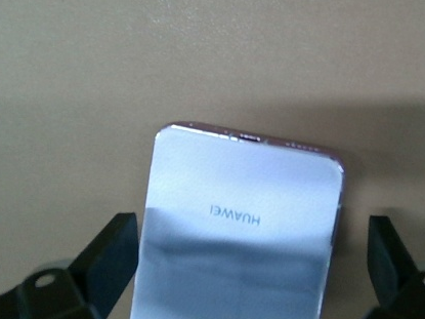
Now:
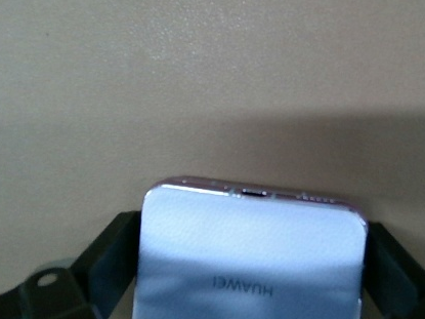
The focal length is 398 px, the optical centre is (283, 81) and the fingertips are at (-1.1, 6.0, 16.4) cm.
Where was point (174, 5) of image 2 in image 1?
out of view
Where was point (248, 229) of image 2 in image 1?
[243, 167]
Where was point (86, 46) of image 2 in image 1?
[96, 11]
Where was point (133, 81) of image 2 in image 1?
[137, 42]
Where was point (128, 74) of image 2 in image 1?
[132, 35]
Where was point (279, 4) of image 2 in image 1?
out of view
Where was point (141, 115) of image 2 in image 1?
[144, 71]
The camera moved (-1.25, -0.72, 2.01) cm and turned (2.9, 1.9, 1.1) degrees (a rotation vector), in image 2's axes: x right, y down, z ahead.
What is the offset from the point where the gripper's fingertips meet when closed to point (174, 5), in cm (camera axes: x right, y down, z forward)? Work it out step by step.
In image 1: out of view, so can't triangulate
Estimated depth ≈ 15.1 cm
Right of the camera = (x − centre x) × depth / focal length = (174 − 283) × 15.1 / 398 = -4.1 cm
Down from the camera = (y − centre y) × depth / focal length = (5 − 81) × 15.1 / 398 = -2.9 cm
Offset = (right, down, depth) − fingertips = (-4.1, -2.9, 15.1) − (-1.1, 6.0, 16.4) = (-3.0, -8.9, -1.3) cm
Would the fingertips close on that exact spot? no
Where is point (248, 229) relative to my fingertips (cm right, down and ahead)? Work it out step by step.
In image 1: (243, 167)
Lens distortion: small
With the camera's turn undone = (243, 167) rotated by (-2.9, -1.9, -1.1) degrees = (231, 190)
Shift in y = 190 − 229 = -39 px
Pixels from centre = 190 − 81 = 109 px
Depth = (focal length × move down − pixels from centre × move ahead) / shift = (398 × (-0.72) − 109 × 2.01) / (-39) = (-286.56 − 219.09) / (-39) = -505.65 / (-39) = 13.0 cm
Right of the camera = (x − centre x) × depth / focal length = (248 − 283) × 13.0 / 398 = -1.1 cm
Down from the camera = (y − centre y) × depth / focal length = (229 − 81) × 13.0 / 398 = 4.8 cm
Offset = (right, down, depth) − fingertips = (-1.1, 4.8, 13.0) − (-1.1, 6.0, 16.4) = (0.0, -1.2, -3.4) cm
Would the fingertips close on that exact spot? maybe
